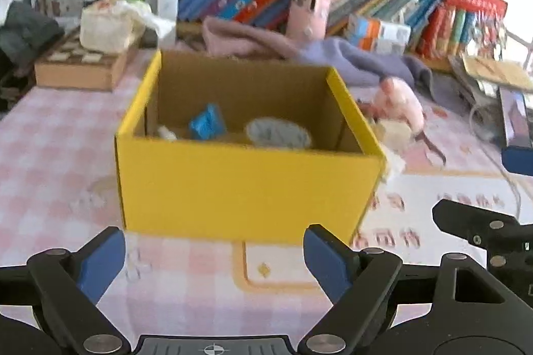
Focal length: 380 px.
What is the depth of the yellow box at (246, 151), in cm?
32.8
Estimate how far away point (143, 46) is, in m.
0.801
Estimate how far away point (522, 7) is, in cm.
77.4
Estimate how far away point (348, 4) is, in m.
0.797
